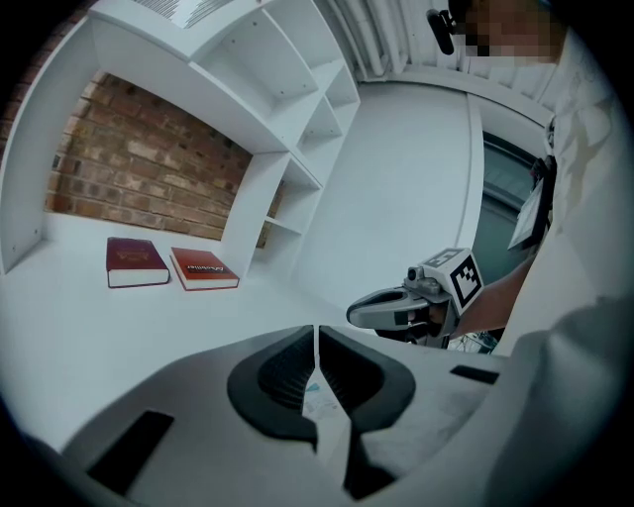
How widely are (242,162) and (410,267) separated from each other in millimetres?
788

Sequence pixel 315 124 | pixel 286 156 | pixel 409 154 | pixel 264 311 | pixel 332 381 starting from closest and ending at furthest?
pixel 332 381, pixel 264 311, pixel 286 156, pixel 315 124, pixel 409 154

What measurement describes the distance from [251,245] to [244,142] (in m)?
0.414

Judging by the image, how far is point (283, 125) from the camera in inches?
19.18

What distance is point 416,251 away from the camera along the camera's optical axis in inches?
31.94

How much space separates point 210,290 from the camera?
367mm

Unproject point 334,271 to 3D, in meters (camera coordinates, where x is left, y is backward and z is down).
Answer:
(-0.108, -0.983, 0.127)

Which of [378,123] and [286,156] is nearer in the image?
[286,156]

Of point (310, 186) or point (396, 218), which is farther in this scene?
point (396, 218)

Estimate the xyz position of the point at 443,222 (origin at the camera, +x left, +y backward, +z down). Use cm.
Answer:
(-77.6, -76.0, -19.0)

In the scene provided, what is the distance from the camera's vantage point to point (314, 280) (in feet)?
3.376

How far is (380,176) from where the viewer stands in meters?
0.917

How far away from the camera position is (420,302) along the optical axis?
16.2 cm

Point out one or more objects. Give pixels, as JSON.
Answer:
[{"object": "pale scrap", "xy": [319, 395]}]

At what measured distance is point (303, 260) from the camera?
1.070 m

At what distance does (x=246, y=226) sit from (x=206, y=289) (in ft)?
0.878

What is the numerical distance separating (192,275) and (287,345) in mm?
414

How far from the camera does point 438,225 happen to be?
0.770 meters
